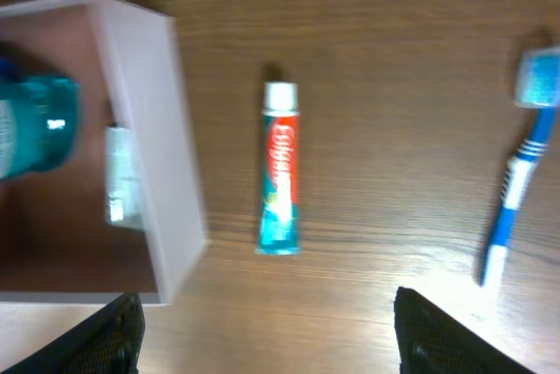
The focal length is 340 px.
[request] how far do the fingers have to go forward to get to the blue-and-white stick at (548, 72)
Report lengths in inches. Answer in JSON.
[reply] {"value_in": 6.1}
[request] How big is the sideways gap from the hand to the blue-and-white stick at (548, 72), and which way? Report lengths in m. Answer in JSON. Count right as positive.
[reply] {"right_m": 0.184}
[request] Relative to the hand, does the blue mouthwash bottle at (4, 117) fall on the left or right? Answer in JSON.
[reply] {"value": "left"}
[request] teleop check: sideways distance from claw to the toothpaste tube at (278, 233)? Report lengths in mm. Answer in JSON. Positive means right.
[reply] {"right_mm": 14}
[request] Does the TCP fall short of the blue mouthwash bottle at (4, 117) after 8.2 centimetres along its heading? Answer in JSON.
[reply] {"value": true}
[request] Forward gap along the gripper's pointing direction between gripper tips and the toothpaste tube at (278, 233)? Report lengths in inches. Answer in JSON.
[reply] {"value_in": 6.7}
